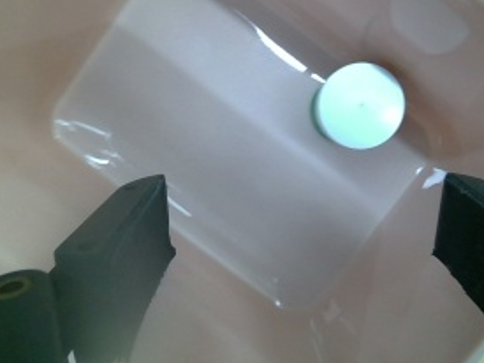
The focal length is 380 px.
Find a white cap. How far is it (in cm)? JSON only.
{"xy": [358, 103], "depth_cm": 17.5}
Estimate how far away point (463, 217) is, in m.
0.089
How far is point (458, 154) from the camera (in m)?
0.209
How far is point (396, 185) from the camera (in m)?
0.234
